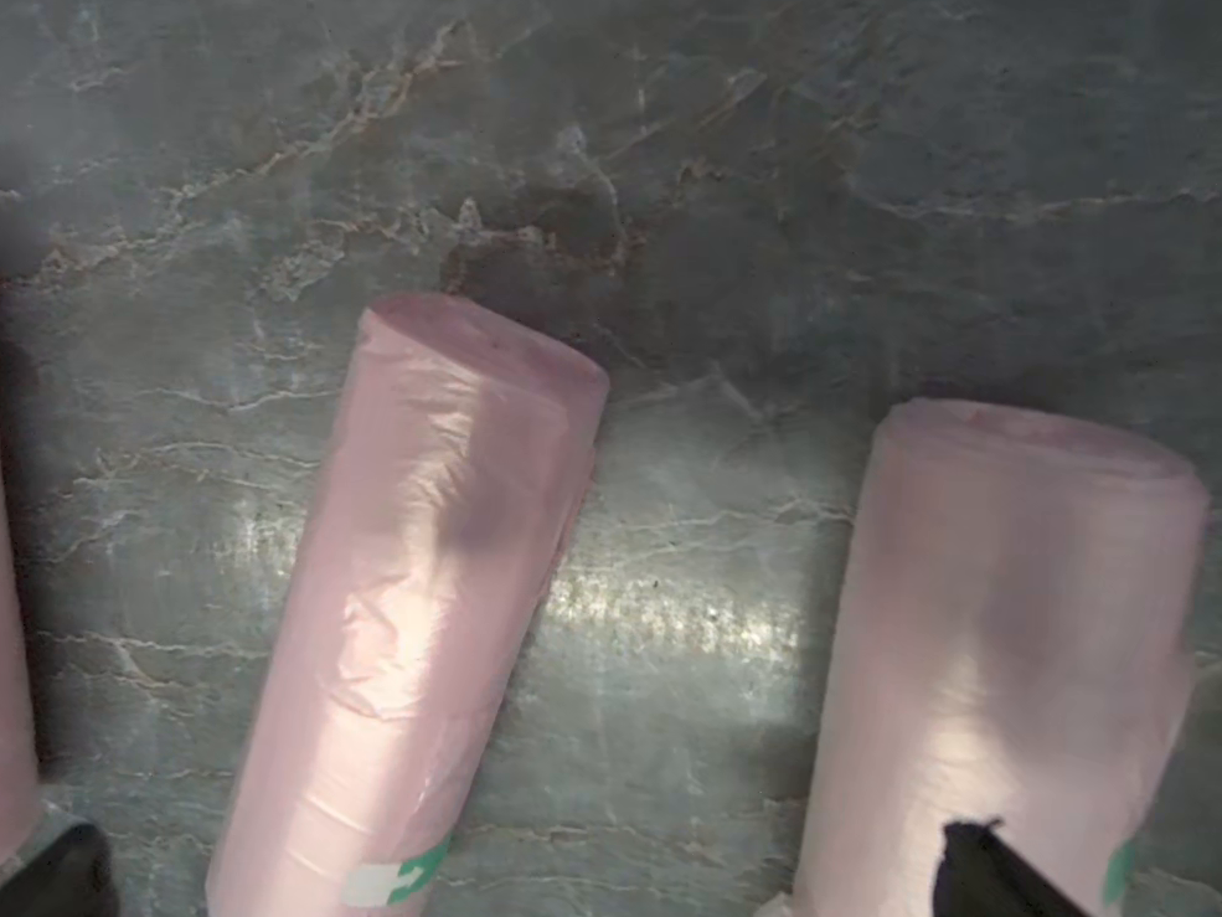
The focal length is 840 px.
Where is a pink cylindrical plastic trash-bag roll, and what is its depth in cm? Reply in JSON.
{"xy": [455, 474], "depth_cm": 14.1}
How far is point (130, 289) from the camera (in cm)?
19.4
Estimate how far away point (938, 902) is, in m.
0.095
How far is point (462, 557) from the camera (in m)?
0.143
